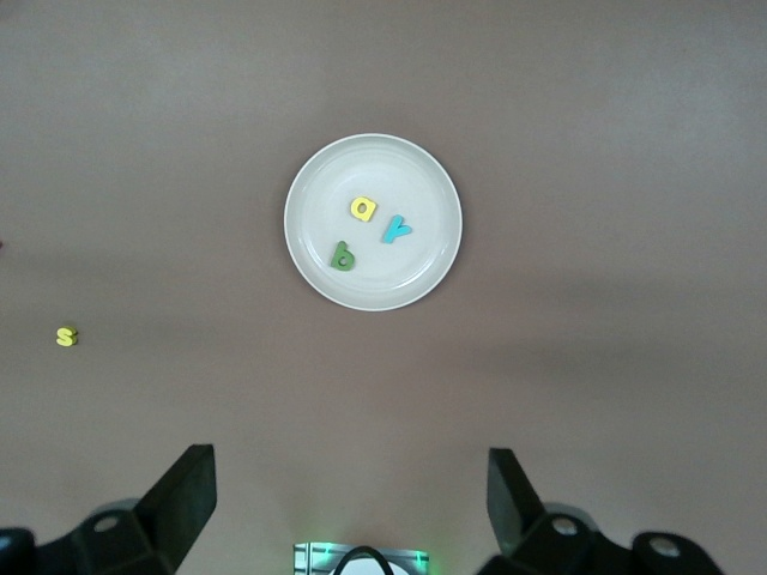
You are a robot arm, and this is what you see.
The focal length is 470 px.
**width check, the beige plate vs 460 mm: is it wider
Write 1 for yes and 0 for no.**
0

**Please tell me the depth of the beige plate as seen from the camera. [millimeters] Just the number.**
525

